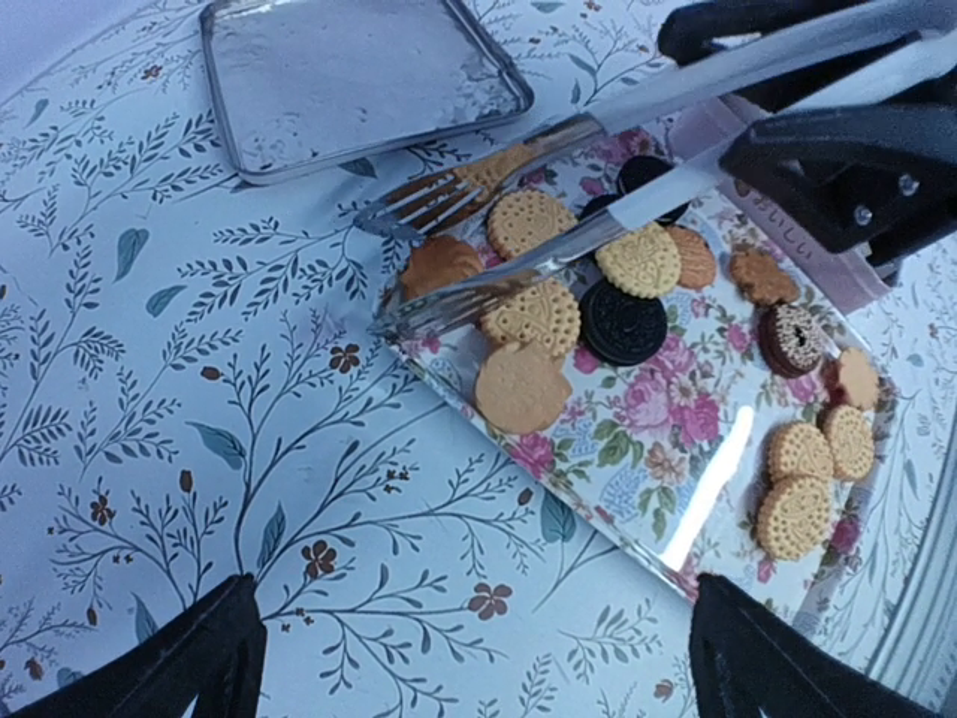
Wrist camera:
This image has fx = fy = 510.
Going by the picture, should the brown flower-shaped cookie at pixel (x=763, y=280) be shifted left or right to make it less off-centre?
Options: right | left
left
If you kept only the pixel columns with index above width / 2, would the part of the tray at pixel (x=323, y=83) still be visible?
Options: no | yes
no
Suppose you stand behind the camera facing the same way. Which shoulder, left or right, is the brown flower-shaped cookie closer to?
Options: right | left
right
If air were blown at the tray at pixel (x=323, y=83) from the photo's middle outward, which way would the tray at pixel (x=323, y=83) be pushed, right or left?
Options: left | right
left
